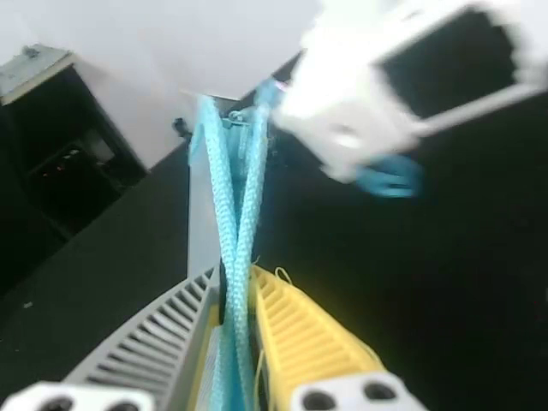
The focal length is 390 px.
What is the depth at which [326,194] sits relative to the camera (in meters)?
0.354

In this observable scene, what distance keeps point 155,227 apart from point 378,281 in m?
0.246

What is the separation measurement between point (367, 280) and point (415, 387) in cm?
7.7

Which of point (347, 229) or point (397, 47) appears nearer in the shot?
point (397, 47)

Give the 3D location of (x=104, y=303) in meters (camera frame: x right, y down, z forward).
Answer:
(-0.152, 0.098, 0.372)

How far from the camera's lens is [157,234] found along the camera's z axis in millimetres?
411

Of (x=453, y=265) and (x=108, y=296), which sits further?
(x=108, y=296)

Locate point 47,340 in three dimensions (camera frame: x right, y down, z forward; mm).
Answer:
(-206, 132, 369)

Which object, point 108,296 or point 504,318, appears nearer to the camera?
point 504,318

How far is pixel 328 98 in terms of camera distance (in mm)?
127

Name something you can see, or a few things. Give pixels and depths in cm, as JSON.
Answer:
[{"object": "blue zip tape", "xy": [235, 223], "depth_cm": 12.9}]

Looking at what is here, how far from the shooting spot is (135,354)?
3.36 inches

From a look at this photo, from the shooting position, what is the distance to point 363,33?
0.117 meters

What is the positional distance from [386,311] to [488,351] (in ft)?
0.202

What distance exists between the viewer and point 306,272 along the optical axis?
30.7cm

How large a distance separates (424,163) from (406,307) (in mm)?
136

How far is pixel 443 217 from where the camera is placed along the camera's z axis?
0.294m

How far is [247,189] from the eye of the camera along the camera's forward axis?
13.0 centimetres
